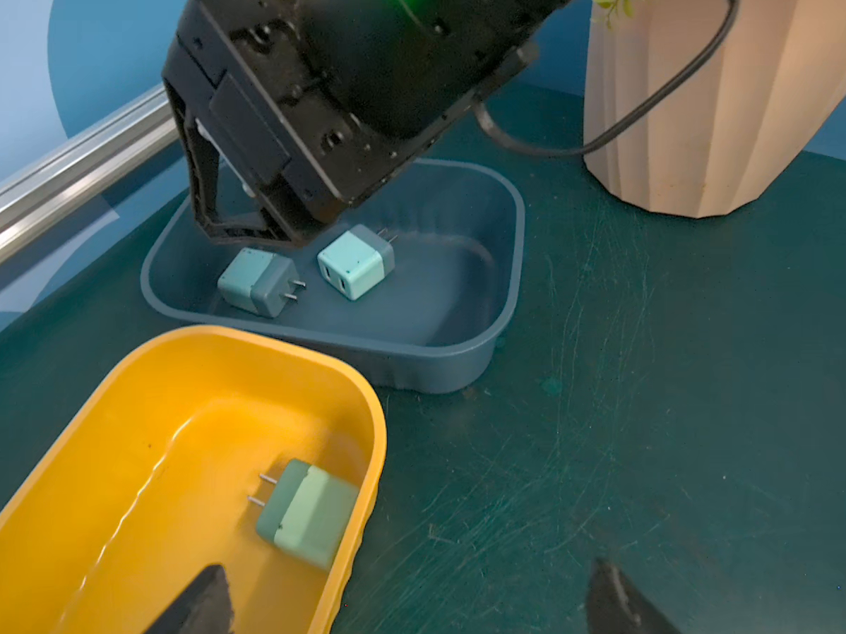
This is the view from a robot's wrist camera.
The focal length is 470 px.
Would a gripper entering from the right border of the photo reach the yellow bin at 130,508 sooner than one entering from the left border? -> no
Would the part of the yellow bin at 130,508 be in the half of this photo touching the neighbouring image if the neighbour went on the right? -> no
